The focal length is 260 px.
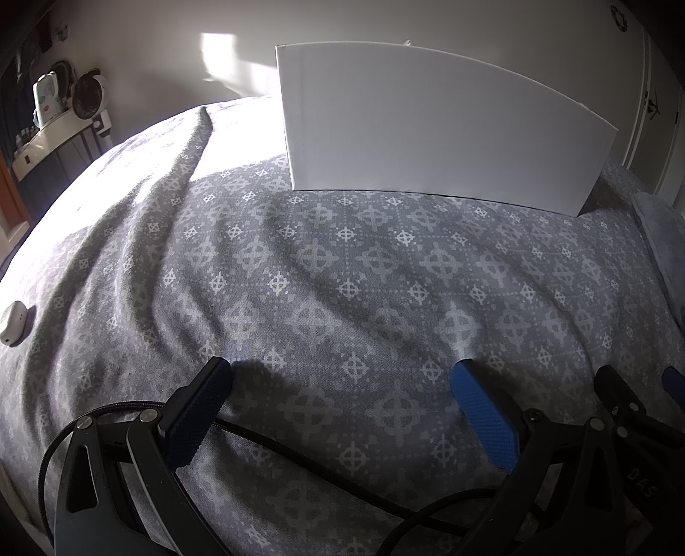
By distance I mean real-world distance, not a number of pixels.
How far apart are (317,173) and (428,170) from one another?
8.6 cm

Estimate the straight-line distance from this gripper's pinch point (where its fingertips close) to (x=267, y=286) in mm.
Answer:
53

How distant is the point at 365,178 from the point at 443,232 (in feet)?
0.237

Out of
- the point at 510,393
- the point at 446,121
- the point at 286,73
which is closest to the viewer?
the point at 510,393

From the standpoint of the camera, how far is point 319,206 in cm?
18.7

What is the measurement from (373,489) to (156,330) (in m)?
0.136

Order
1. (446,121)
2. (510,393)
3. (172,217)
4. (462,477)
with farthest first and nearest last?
(172,217)
(446,121)
(510,393)
(462,477)

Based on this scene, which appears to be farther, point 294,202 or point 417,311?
point 294,202

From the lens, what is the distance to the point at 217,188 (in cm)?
20.5

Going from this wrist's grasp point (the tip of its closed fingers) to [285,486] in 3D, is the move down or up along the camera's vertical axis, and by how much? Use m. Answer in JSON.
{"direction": "down", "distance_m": 0.045}

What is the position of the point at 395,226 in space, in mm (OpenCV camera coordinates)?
(38, -39, 174)

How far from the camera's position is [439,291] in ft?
0.469

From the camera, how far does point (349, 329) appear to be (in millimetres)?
128

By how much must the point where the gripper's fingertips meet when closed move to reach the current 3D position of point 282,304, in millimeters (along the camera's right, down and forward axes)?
(-29, -24, 5)

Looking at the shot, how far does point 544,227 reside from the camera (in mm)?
184

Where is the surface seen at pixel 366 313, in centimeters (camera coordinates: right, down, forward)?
(1.4, 1.5, 13.4)

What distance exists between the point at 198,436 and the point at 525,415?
11.0 centimetres

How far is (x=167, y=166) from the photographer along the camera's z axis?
22.7 cm

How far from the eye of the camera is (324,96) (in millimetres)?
140

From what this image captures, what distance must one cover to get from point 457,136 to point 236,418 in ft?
0.715

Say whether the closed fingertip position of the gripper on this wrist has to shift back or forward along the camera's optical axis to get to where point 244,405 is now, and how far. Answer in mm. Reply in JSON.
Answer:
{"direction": "back", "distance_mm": 26}

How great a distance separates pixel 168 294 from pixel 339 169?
14.8 cm

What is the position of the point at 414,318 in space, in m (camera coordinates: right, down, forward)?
(0.039, 0.018, 0.132)

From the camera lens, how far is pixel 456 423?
0.318 ft

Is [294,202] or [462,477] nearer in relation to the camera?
[462,477]

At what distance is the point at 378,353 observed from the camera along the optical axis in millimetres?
120

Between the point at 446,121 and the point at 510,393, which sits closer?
the point at 510,393
